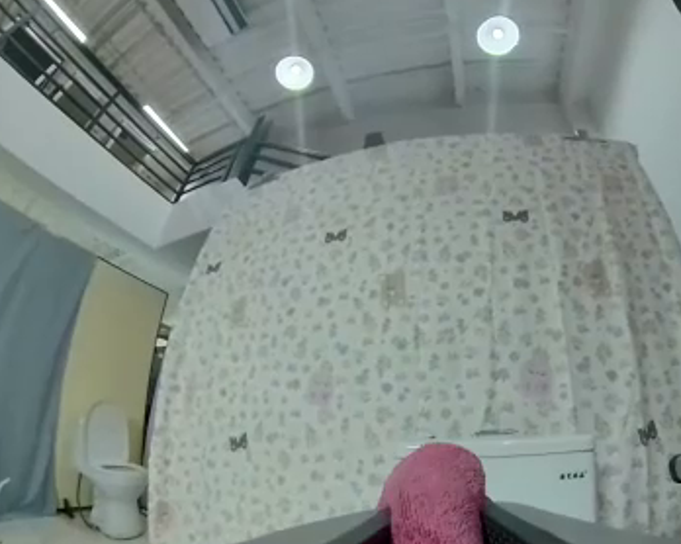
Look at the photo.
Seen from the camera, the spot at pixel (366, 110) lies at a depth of 482.3cm.
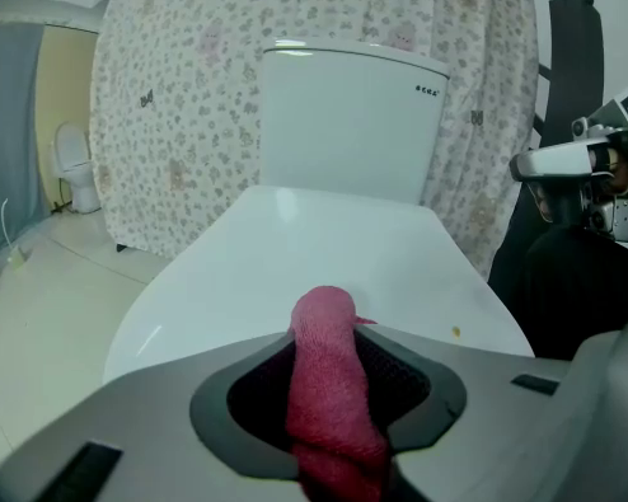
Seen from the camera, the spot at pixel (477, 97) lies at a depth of 34.7cm.
